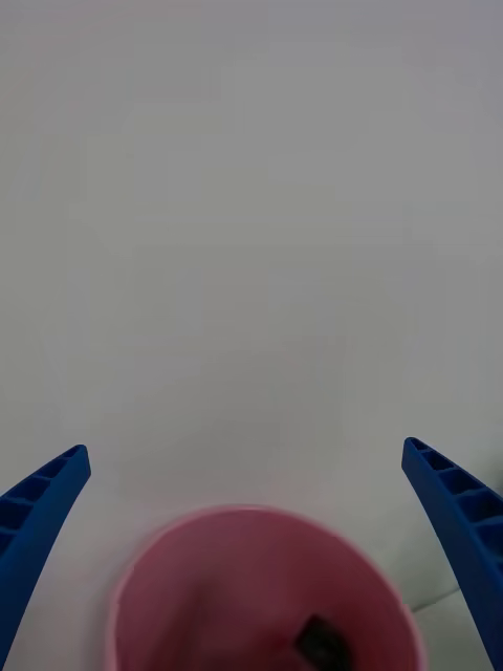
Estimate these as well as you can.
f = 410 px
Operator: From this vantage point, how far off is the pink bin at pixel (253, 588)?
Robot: ~29.8 centimeters
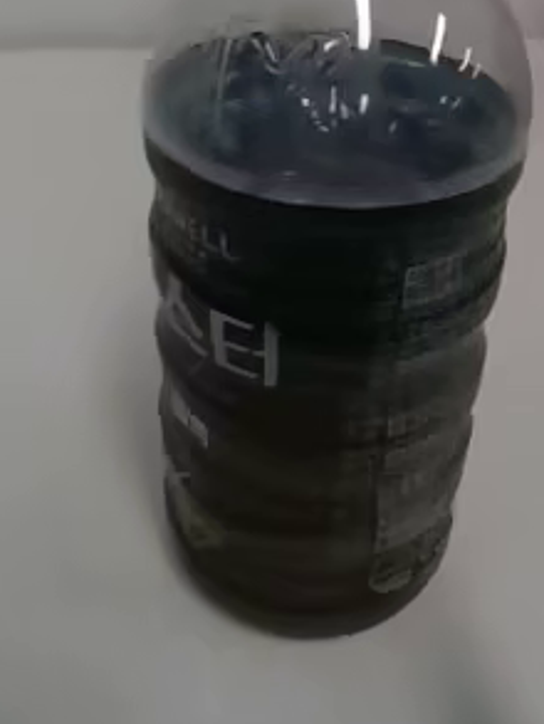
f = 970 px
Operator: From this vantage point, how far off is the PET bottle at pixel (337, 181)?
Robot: ~14.5 centimeters
